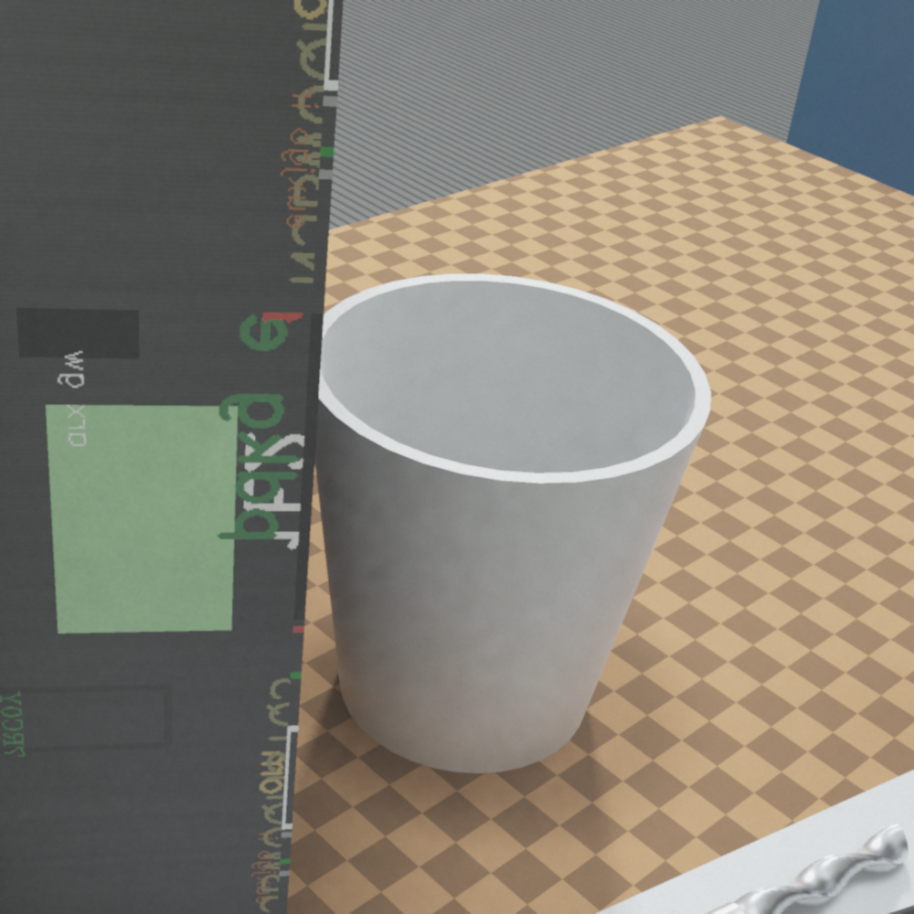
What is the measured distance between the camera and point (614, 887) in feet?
0.983

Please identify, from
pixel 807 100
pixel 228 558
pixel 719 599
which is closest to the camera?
pixel 228 558

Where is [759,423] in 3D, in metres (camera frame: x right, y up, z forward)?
(0.092, 0.010, 0.458)

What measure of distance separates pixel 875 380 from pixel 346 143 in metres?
2.651

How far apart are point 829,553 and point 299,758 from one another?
0.532ft

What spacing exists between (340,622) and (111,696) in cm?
11.2

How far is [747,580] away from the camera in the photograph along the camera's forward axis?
15.35 inches

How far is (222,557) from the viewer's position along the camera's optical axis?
0.648 feet

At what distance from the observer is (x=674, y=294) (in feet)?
1.725

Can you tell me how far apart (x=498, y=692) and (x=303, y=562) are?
11.3cm

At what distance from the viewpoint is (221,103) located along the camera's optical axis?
0.164 meters

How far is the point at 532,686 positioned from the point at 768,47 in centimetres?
383.2

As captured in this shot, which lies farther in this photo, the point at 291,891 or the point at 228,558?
the point at 291,891

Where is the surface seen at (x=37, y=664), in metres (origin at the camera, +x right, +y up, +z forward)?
(-0.057, -0.028, 0.203)

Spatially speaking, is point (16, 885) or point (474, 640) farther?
point (474, 640)

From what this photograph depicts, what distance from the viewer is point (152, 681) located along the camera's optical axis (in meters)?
0.208

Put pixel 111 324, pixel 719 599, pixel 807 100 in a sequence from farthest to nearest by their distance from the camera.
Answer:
pixel 807 100 > pixel 719 599 > pixel 111 324

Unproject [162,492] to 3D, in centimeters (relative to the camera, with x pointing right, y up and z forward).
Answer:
(-3.7, -0.4, 19.0)

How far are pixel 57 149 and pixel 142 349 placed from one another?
0.086 ft

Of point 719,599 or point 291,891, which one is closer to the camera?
point 291,891

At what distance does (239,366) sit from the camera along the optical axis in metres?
0.182

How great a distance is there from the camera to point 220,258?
174 millimetres

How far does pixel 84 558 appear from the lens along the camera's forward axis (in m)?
0.194
